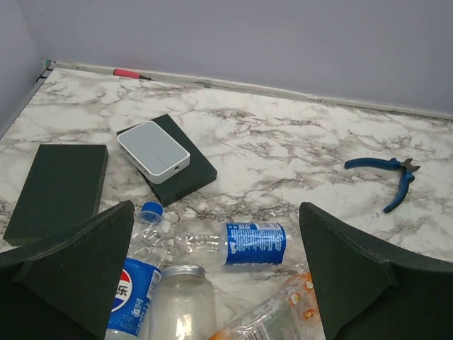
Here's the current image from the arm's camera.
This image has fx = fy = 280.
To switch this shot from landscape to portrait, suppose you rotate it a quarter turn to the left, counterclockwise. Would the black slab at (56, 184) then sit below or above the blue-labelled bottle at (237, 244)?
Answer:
below
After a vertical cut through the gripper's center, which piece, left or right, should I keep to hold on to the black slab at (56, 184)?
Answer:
left
